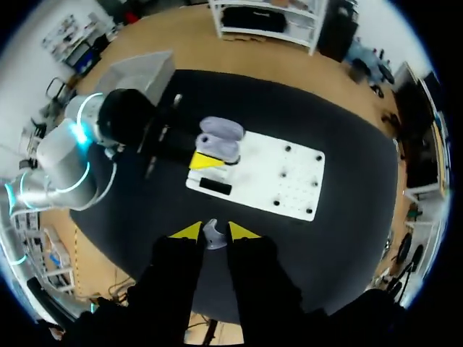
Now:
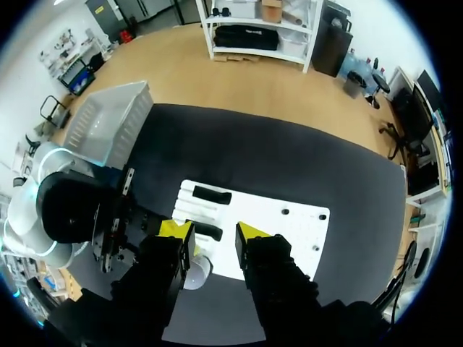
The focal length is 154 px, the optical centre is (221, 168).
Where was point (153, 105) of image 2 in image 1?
[175, 70]
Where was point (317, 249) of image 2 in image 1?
[316, 184]
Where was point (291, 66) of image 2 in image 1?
[298, 48]
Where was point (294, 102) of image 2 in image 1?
[299, 81]
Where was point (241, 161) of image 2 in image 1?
[252, 111]
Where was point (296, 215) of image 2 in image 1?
[297, 153]
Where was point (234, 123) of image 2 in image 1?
[246, 84]
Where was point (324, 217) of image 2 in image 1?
[320, 158]
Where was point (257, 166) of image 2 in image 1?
[265, 115]
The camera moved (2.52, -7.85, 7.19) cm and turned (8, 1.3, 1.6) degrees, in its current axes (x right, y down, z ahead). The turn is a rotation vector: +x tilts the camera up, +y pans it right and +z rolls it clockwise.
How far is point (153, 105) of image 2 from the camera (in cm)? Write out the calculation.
Same point in image 1: (175, 70)
Lens distortion: too large to triangulate
Estimated depth: about 38.2 cm
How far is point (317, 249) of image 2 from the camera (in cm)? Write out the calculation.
Same point in image 1: (316, 184)
Lens distortion: too large to triangulate
Estimated depth: about 21.5 cm
